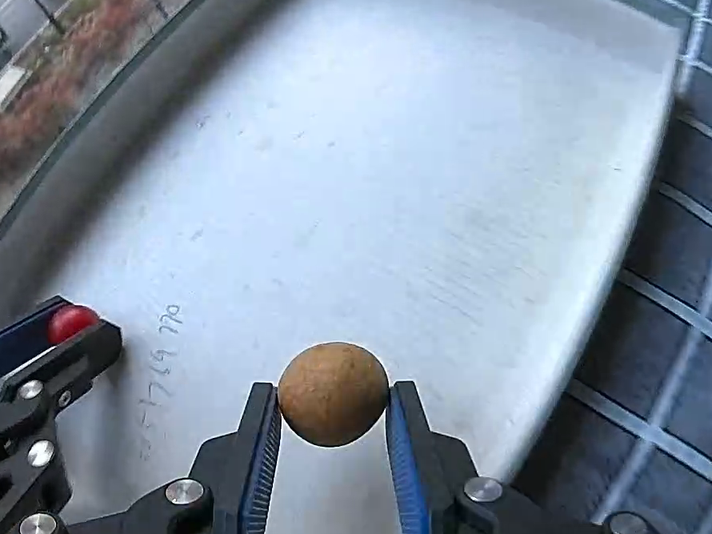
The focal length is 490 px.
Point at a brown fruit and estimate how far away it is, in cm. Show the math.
Pixel: (335, 383)
Edge pixels: (294, 431), (370, 354)
Span in pixels = sqrt((370 - 294)^2 + (431 - 354)^2) = 108 px
Real span: about 2.6 cm
Depth = focal length * real span / span in pixels = 490 * 2.6 / 108 = 11.8 cm
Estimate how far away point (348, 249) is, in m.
0.17
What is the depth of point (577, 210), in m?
0.16
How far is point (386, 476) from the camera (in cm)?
14.1
